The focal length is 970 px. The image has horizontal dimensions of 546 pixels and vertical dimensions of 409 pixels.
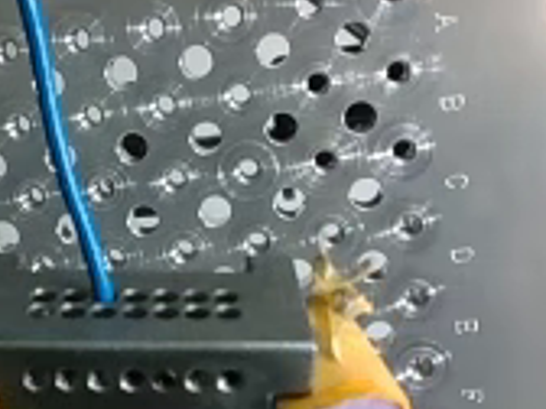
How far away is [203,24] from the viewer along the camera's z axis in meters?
0.25

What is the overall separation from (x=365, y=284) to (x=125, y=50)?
0.09m

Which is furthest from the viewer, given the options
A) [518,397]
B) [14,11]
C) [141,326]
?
[518,397]

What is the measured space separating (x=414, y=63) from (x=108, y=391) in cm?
16.3

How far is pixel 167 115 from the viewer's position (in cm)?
26.0

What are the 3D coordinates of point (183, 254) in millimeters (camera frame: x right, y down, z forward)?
(-25, 14, 269)

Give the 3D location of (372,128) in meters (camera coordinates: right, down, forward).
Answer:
(0.025, -0.020, 0.261)

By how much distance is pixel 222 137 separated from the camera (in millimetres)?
261

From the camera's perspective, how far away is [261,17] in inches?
10.00

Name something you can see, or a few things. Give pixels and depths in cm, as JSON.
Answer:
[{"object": "connector", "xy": [128, 339], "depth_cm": 11.5}]

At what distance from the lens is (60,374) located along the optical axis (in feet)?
0.38

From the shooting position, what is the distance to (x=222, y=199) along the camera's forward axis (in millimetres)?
265

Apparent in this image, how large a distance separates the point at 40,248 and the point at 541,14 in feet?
0.47

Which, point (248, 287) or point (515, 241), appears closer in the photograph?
point (248, 287)

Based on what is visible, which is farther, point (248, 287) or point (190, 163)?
point (190, 163)

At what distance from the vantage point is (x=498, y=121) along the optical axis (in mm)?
260

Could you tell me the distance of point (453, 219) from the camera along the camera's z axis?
0.27 m

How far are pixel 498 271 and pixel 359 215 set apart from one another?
39mm
